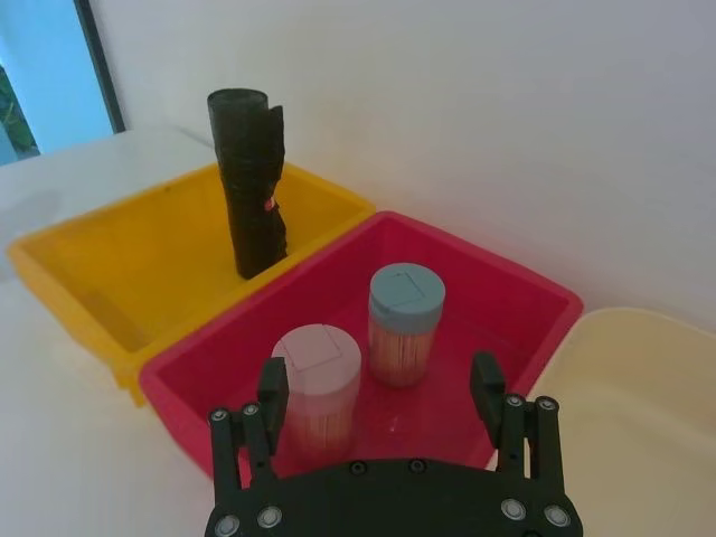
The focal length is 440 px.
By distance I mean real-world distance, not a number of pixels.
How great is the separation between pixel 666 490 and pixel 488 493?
0.203m

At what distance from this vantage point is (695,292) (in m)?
0.278

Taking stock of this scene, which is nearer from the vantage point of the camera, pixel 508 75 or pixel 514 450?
pixel 514 450

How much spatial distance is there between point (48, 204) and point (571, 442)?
54.5 centimetres

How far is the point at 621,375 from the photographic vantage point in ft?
0.890

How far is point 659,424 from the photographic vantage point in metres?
0.262

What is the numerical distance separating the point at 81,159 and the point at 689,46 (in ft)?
2.032

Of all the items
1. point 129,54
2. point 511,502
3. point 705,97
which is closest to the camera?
point 511,502

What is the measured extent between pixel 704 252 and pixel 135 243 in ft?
1.355

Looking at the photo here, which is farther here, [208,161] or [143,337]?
[208,161]

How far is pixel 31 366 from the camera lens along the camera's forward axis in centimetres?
31.9

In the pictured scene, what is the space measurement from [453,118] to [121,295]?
0.304m

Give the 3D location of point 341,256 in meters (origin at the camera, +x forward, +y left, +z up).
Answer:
(0.316, 0.009, 0.009)

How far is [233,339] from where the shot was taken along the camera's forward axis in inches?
10.36

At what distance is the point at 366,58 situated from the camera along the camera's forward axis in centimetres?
35.9

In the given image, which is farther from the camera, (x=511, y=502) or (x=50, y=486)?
(x=50, y=486)

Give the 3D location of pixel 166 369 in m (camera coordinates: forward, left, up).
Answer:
(0.234, 0.100, -0.054)

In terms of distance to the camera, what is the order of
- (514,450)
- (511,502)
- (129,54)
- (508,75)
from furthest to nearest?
1. (129,54)
2. (508,75)
3. (514,450)
4. (511,502)

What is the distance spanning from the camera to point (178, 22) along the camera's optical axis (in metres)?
0.500

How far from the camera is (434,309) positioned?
24.6 centimetres

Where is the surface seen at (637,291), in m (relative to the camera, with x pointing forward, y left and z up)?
(0.300, -0.194, -0.016)

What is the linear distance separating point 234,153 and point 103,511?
226 mm

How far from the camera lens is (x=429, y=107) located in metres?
0.343
